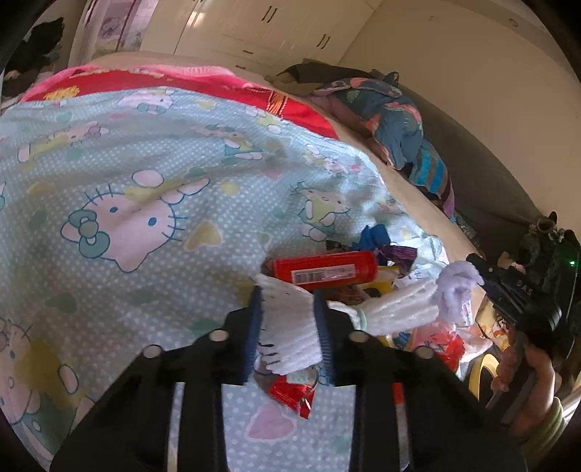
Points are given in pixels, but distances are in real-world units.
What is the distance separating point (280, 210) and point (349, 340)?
0.189 metres

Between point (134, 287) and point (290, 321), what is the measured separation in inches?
4.24

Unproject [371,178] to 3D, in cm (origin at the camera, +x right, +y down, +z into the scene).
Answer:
(20.0, -14.6, 50.0)

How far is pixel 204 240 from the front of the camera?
166mm

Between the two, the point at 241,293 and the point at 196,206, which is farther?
the point at 196,206

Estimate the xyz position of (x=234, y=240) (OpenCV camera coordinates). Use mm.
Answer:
(-44, 1, 177)

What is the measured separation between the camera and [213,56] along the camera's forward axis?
5.514 ft

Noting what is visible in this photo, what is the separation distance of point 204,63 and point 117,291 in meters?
1.342

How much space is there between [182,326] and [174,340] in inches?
0.43

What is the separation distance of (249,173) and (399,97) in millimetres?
1225

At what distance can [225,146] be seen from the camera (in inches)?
10.98

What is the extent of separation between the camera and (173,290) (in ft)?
0.451

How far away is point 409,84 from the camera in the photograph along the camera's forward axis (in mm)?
1619

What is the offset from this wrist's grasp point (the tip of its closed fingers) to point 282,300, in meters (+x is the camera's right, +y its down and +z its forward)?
(-0.004, 0.003, 0.003)

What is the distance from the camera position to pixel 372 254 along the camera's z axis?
20.1 cm

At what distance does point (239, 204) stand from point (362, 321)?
5.65 inches

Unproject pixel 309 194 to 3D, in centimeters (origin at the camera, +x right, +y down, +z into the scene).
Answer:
(2.7, -5.9, 29.0)

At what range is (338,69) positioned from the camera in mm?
1153

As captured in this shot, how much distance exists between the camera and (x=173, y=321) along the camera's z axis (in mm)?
123

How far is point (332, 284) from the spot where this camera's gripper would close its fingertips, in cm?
6.7

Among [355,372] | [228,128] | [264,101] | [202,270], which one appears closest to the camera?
[355,372]

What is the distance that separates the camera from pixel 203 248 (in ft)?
0.535

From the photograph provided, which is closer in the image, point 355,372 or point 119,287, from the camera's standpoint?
point 355,372

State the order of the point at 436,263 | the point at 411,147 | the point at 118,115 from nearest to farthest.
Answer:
the point at 118,115 < the point at 436,263 < the point at 411,147

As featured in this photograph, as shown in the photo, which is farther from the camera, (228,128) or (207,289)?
(228,128)

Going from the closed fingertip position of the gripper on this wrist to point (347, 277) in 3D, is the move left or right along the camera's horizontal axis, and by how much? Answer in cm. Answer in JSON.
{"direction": "right", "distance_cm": 5.1}

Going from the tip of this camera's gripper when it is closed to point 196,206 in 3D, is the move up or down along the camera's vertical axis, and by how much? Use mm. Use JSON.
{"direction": "up", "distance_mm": 63}
